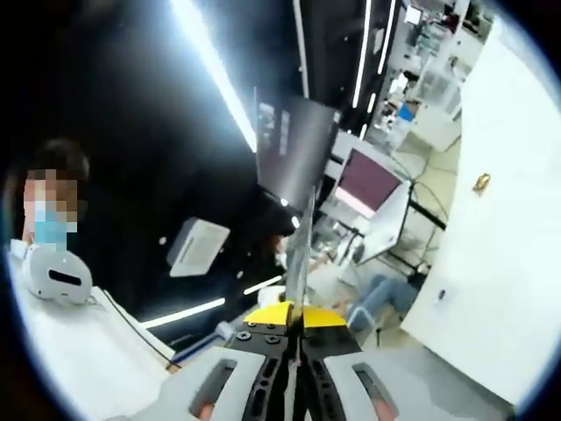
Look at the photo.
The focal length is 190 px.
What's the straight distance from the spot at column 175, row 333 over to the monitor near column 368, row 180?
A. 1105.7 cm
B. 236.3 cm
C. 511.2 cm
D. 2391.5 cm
C

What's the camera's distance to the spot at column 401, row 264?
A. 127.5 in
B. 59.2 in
B

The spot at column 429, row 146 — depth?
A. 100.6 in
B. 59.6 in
A

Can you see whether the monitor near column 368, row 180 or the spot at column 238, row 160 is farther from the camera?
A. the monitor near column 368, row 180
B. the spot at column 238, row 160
B

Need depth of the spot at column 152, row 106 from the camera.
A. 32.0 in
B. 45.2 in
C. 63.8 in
B

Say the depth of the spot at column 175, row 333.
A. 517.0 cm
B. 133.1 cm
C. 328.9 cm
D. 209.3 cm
C

